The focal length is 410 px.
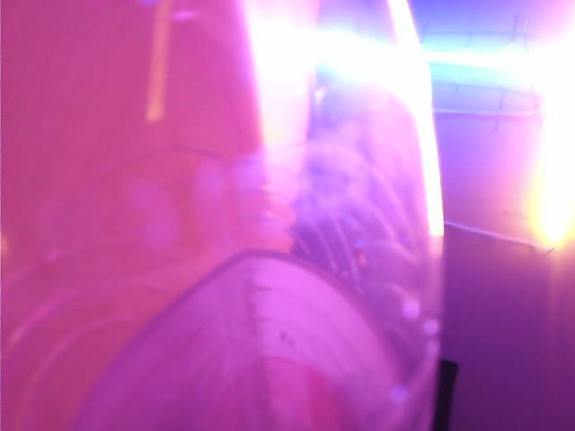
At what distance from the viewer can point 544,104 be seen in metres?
1.476

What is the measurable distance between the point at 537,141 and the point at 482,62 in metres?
0.353

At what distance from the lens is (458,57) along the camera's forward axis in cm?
153.9

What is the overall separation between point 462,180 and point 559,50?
0.547 meters

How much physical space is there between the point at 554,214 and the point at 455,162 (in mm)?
397

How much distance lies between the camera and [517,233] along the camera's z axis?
5.137 feet

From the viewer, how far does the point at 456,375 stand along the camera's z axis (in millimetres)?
1549

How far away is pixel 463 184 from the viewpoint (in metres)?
1.603

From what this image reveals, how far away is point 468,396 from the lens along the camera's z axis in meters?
1.690

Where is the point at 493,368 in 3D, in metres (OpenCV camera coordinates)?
(0.806, 0.620, 1.647)

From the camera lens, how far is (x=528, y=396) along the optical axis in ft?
5.286

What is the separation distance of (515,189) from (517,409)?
2.886 feet

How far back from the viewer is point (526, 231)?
155.4 centimetres

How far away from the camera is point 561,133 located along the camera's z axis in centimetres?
147.0

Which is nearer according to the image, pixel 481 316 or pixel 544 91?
pixel 544 91

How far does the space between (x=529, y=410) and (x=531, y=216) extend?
77.2cm

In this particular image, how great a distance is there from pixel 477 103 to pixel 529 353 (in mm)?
987

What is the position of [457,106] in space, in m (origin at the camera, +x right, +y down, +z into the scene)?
(0.631, -0.412, 1.569)

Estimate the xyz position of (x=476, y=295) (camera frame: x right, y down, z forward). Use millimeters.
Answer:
(735, 327, 1641)
